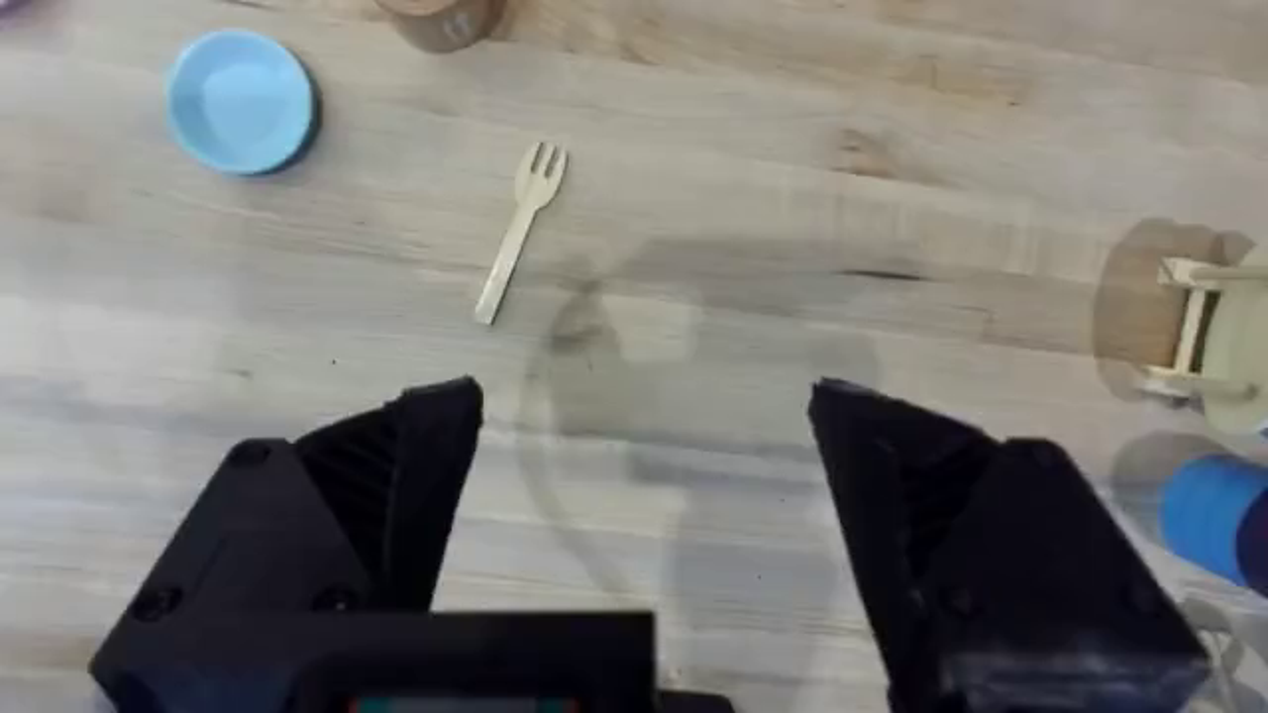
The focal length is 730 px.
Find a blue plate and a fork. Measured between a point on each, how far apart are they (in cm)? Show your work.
Blue plate: pixel (240, 88), depth ≈ 41.1 cm
Fork: pixel (539, 177), depth ≈ 42.5 cm
Difference in the image plane ≈ 17.4 cm
Depth difference = 42.5 - 41.1 = 1.4 cm
Straight-line distance = √(difference in the image plane² + depth difference²) = √(17.4² + 1.4²) = 17.5 cm
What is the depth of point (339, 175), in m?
0.421
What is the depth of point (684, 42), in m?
0.427
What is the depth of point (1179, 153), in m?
0.451
